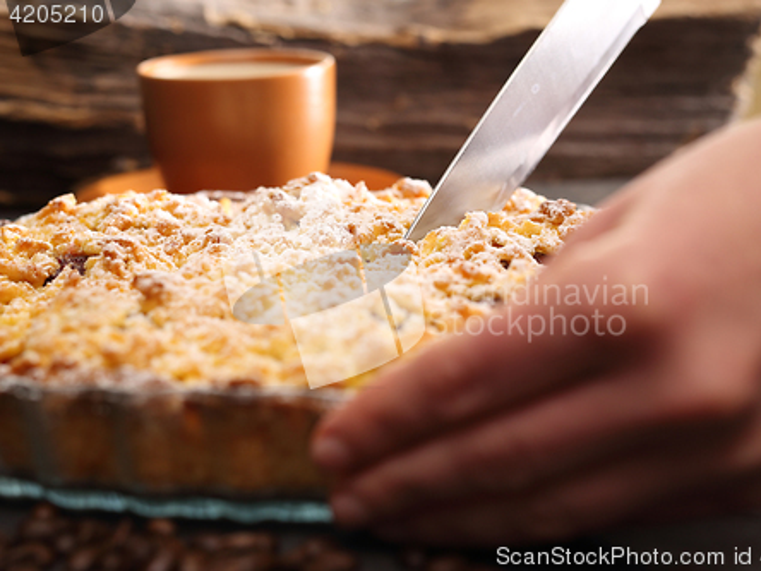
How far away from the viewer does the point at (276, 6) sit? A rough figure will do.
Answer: 65 centimeters
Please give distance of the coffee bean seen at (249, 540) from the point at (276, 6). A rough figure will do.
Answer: 46 centimeters
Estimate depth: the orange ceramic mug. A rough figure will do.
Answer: 49 centimeters
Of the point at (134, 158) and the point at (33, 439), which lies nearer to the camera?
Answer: The point at (33, 439)
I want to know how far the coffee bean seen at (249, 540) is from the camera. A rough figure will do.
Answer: 25 centimeters
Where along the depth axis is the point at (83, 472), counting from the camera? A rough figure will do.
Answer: 26 centimeters
